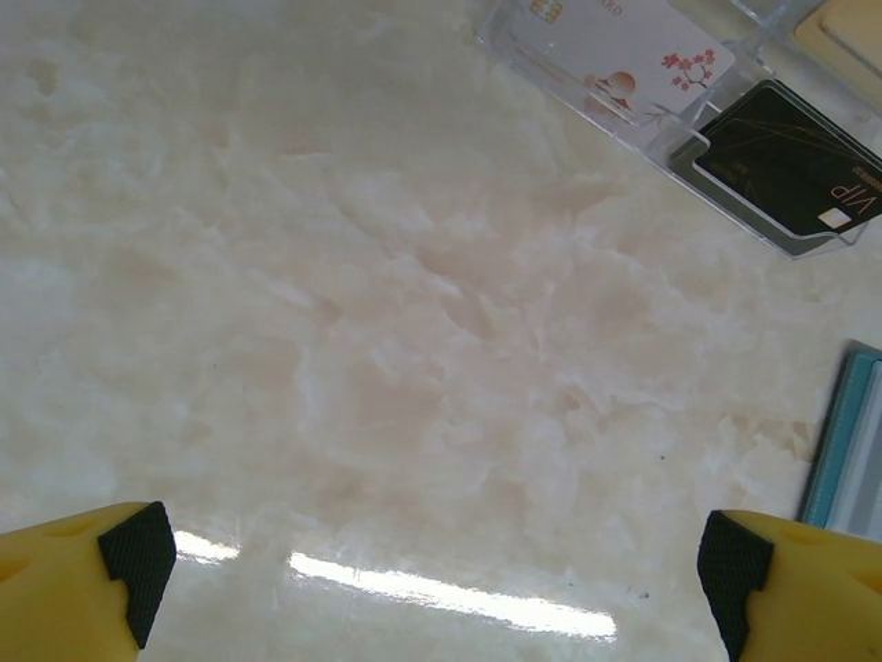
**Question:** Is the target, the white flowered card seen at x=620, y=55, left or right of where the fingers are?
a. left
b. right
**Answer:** b.

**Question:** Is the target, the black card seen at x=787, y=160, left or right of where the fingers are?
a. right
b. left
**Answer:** a.

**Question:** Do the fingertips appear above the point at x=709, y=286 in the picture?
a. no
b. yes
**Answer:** a.

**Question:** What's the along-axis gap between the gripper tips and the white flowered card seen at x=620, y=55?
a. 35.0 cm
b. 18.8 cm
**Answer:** b.

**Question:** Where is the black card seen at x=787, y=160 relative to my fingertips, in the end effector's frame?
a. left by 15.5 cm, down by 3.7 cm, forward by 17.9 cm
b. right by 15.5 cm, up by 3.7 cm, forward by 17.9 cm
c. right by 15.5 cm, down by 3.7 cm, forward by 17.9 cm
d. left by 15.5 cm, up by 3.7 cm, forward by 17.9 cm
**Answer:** b.

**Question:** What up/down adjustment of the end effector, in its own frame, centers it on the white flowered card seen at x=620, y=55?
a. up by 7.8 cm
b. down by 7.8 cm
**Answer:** a.

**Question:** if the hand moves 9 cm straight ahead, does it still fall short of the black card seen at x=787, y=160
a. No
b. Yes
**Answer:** b.

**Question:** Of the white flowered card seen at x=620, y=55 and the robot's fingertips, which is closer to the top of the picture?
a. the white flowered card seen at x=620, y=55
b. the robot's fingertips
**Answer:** a.

